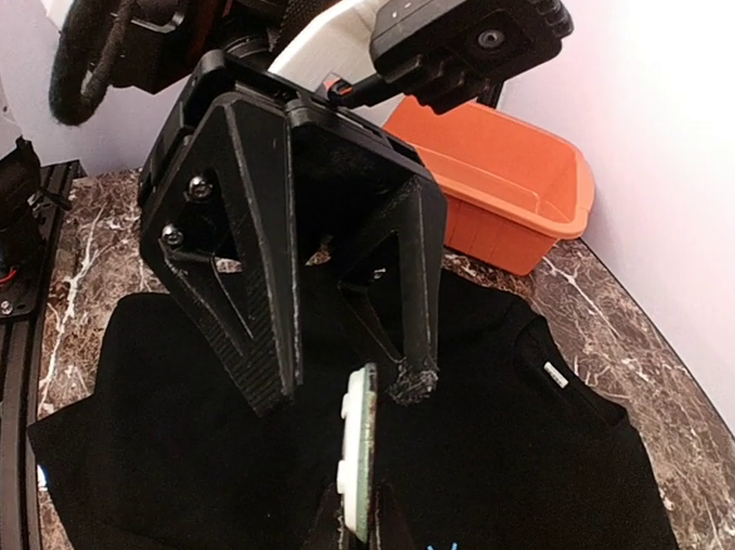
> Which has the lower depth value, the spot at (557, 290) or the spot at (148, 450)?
The spot at (148, 450).
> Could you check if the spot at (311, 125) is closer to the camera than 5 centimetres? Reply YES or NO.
NO.
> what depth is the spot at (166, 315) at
35.0 centimetres.
